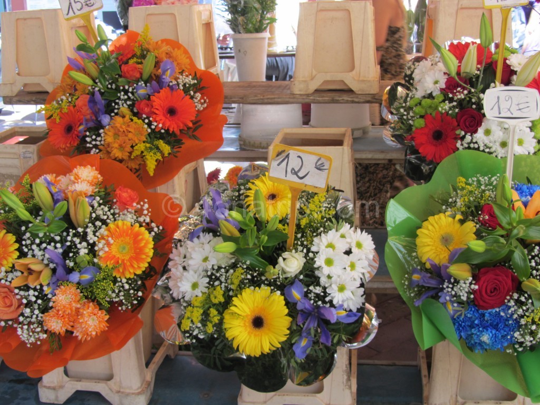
[INFO] the yellow plastic sign holder located at (298,176) grip opening: 0.09 metres
[INFO] camera-nearest of the bouquet in orange wrap located at (136,106) and the yellow chrysanthemum located at (256,321): The yellow chrysanthemum
[INFO] the yellow chrysanthemum located at (256,321) width across: 0.10 metres
[INFO] the flower bouquet located at (269,283) - width: 0.35 metres
[INFO] sensor-to-orange cellophane wrapping located at (190,145) distance: 1.60 metres
[INFO] breadth of the bouquet in orange wrap located at (136,106): 0.34 metres
